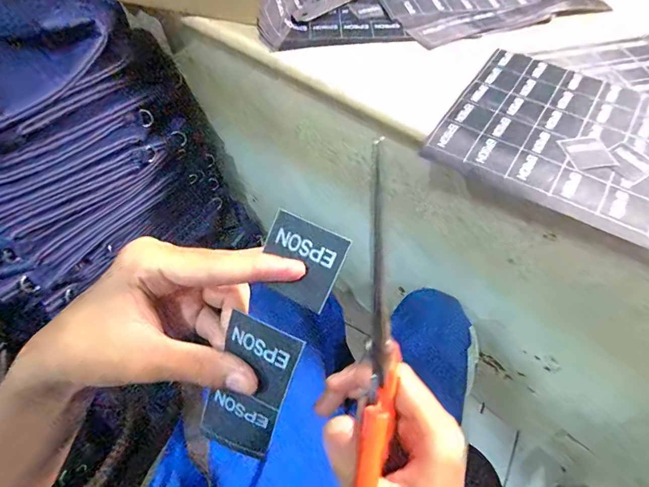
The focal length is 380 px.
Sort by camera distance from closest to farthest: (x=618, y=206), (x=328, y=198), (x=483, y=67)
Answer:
(x=618, y=206), (x=483, y=67), (x=328, y=198)

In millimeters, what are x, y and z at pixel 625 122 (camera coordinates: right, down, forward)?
(307, -124, 390)

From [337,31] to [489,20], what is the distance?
199 millimetres

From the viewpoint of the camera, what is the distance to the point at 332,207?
2.658 ft

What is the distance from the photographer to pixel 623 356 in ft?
1.725

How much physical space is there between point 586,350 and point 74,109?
0.824 metres

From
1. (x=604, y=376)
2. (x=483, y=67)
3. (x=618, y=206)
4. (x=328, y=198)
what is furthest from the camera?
(x=328, y=198)

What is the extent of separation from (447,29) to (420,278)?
47.9 cm

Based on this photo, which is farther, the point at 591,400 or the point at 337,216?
the point at 337,216

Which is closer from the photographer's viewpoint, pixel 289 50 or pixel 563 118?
pixel 563 118

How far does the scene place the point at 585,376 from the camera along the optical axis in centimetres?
56.9

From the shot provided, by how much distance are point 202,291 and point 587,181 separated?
0.345 metres

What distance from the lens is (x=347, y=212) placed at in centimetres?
82.0

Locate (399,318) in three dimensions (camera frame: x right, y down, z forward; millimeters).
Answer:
(120, 120, 609)

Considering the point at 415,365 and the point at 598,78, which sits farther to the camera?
the point at 415,365

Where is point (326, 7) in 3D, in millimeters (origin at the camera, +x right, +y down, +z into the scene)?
(3, -320, 518)

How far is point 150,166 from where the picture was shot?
2.023ft

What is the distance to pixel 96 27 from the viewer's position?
50.6cm

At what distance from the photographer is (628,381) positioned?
1.695 feet

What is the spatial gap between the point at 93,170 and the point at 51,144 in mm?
57

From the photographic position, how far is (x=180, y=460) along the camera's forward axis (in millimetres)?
400

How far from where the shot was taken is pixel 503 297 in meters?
0.687

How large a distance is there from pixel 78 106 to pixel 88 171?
0.092 m
